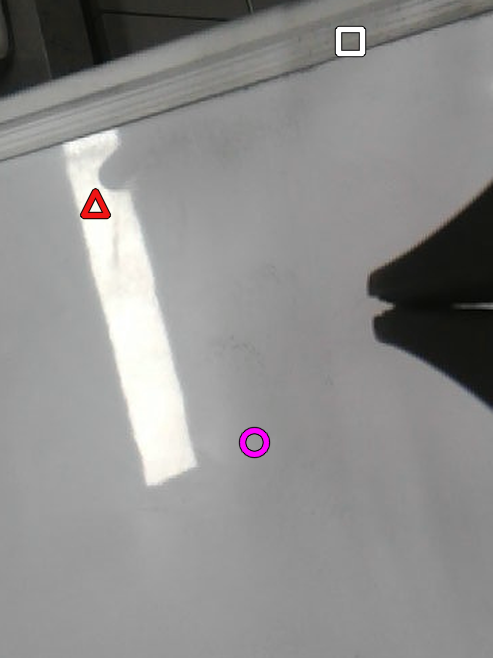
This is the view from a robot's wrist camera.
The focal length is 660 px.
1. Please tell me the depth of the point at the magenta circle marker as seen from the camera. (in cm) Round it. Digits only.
22
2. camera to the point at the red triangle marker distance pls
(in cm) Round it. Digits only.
23
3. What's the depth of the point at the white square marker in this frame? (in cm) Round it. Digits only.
20
